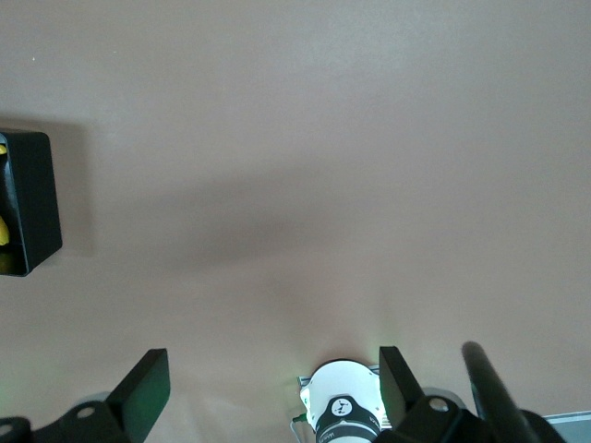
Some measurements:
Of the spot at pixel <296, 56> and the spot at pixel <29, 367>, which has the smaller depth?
the spot at pixel <296, 56>
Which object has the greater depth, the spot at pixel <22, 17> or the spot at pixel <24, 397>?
the spot at pixel <24, 397>
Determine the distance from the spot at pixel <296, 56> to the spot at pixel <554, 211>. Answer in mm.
522 millimetres
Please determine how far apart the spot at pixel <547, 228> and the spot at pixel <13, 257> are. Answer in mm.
964 millimetres
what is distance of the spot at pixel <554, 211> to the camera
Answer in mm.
627 millimetres
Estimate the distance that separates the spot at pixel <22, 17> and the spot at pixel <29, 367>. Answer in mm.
722 millimetres
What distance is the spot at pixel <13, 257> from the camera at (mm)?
639 millimetres
